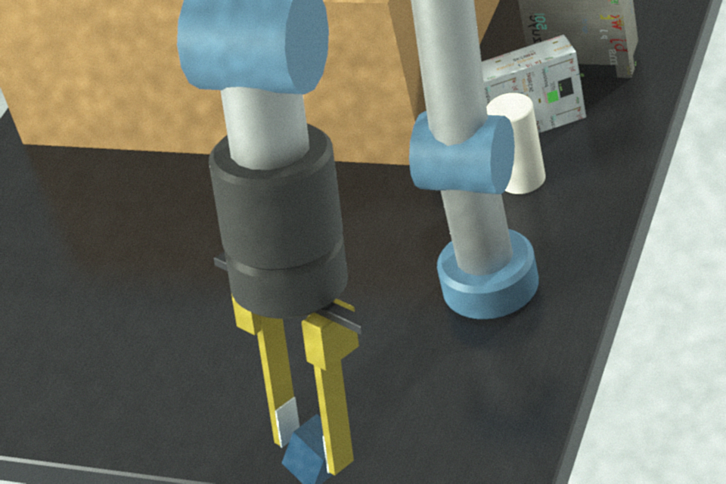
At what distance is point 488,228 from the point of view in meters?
1.411

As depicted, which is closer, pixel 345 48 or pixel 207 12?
pixel 207 12

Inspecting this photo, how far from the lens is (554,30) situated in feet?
5.363

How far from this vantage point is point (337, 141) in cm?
162.4

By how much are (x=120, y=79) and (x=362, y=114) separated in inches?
8.90

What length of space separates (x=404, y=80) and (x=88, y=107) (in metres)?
0.316

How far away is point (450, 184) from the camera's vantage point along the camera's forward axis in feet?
4.516

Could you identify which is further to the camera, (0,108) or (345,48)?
(0,108)

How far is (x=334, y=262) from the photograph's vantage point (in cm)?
106.6

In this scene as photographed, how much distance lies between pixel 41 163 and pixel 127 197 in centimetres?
11.3

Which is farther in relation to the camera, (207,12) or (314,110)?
(314,110)

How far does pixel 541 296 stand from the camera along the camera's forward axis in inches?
57.48

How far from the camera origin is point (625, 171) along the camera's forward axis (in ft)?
5.094

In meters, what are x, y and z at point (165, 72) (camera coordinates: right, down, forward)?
(-0.172, -0.147, 1.634)

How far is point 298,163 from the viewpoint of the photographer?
1028 mm

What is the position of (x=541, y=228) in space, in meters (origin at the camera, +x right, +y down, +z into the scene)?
(0.145, -0.011, 1.520)

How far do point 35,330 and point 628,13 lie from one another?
57.2 cm
